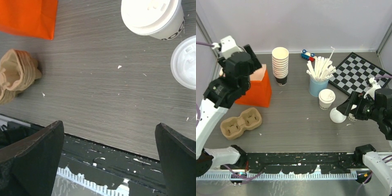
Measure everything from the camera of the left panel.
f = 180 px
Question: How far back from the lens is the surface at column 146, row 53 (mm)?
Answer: 381 millimetres

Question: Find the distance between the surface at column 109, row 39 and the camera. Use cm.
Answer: 43.4 centimetres

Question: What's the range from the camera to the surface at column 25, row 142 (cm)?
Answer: 9.7 centimetres

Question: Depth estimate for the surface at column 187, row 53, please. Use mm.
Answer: 305 millimetres

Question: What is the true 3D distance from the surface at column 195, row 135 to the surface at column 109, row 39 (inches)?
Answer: 11.0 inches

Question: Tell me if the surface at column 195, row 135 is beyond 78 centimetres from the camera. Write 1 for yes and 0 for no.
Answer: 0

